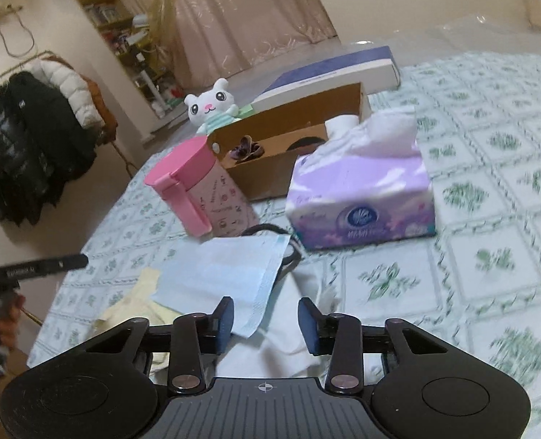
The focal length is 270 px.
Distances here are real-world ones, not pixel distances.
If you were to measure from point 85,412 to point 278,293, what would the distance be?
0.188m

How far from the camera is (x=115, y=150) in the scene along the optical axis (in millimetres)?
1568

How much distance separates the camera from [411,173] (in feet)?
0.662

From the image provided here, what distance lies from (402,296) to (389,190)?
3.38 inches

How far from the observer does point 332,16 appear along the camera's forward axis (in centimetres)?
104.3

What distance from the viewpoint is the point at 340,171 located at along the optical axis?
236 millimetres

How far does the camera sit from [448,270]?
18.6cm

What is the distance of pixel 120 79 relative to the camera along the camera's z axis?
1.579m

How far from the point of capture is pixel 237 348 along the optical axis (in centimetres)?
20.5

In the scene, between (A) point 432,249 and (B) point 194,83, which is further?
(B) point 194,83

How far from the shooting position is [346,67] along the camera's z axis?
21.15 inches

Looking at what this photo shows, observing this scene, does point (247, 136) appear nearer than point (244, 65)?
Yes

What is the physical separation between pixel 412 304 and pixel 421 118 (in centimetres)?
31.4

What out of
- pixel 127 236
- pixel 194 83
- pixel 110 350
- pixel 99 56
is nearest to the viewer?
pixel 110 350

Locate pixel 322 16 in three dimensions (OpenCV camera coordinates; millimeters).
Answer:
(379, -1476, 1520)

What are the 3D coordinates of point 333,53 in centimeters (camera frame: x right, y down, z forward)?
(28.6, -75.3, 103.2)

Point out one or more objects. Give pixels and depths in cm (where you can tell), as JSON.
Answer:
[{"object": "purple tissue pack", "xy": [363, 190], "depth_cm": 21.5}, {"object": "white cloth", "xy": [287, 346], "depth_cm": 18.4}, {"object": "light blue face mask", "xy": [226, 274], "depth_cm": 24.6}, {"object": "black cord", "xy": [265, 228]}]

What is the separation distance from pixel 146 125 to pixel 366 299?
202.8 cm
